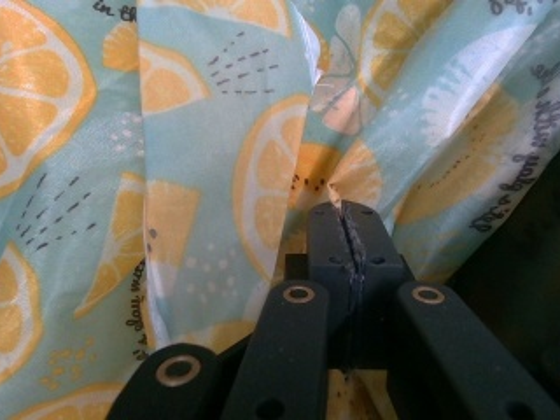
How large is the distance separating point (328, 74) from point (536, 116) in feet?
0.188

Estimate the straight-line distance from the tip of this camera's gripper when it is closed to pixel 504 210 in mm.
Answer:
47

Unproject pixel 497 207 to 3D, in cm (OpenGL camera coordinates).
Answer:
(6.1, 0.1, -10.2)

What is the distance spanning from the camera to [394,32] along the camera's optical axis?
10.4 cm

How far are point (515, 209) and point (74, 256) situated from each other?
0.115 m

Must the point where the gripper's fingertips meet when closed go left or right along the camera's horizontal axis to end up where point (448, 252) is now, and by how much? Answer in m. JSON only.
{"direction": "right", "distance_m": 0.032}

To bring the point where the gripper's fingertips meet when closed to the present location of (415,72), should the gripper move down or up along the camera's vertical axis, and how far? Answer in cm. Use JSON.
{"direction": "up", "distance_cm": 4.3}

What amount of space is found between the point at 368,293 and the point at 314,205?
0.034 meters

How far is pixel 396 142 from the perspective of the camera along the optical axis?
0.329 ft

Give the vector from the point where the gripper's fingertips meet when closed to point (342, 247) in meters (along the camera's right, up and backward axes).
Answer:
(-0.004, -0.002, 0.026)

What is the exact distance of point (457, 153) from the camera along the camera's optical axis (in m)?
0.111

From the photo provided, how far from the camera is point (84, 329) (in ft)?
0.306

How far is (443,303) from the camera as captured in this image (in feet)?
0.222

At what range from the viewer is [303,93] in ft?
0.304

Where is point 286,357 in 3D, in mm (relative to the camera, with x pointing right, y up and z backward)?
(1, -22, -56)

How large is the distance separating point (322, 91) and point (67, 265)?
7.6 centimetres

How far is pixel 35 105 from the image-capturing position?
90 mm

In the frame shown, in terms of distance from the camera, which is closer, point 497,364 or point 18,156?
point 497,364

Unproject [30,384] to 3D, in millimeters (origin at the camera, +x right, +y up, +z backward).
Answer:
(-56, -39, -89)

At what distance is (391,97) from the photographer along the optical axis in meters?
0.100

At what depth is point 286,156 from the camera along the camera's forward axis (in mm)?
92

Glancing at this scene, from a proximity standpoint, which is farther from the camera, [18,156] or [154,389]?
[18,156]

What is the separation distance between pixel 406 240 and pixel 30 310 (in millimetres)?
99

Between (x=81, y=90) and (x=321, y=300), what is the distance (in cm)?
7.6

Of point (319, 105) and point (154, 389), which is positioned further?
point (319, 105)
